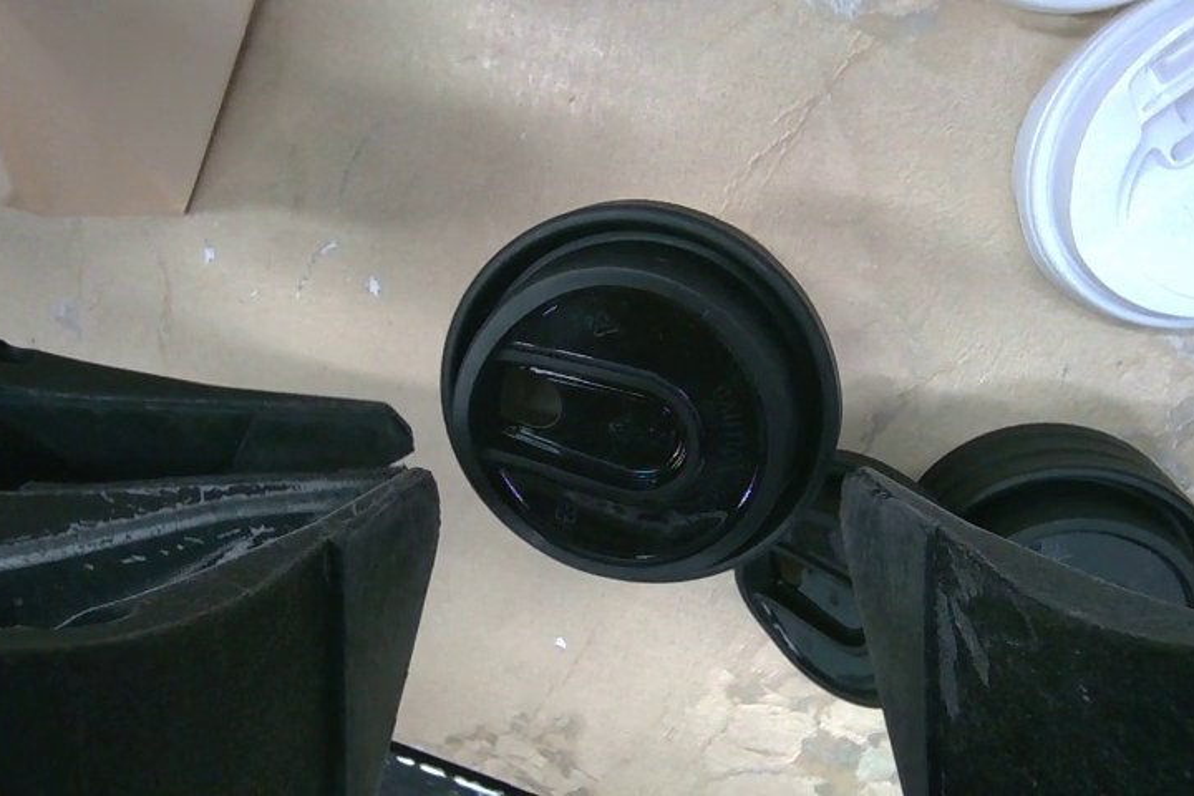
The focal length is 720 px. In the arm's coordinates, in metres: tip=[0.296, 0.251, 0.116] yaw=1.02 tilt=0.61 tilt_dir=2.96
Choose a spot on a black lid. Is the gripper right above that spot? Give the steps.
Black lid: at (640, 373)
Spot straight below the gripper: (641, 479)
Offset right in the image ≈ 0.000 m
Offset up in the image ≈ 0.023 m
Image right, in the arm's axes = (cos(yaw), sin(yaw)) = (cos(1.02), sin(1.02)) = (0.523, 0.852)
Image up, in the arm's axes = (-sin(yaw), cos(yaw)) = (-0.852, 0.523)
Move = offset right × image right + offset up × image up = 0.000 × (0.523, 0.852) + 0.023 × (-0.852, 0.523) = (-0.020, 0.012) m
Target = tip + move = (0.296, 0.251) + (-0.020, 0.012) = (0.276, 0.263) m
Distance to move = √((-0.020)² + 0.012²) = 0.023 m
Lined up (within 0.02 m)? 0.023 ≥ 0.02, so no
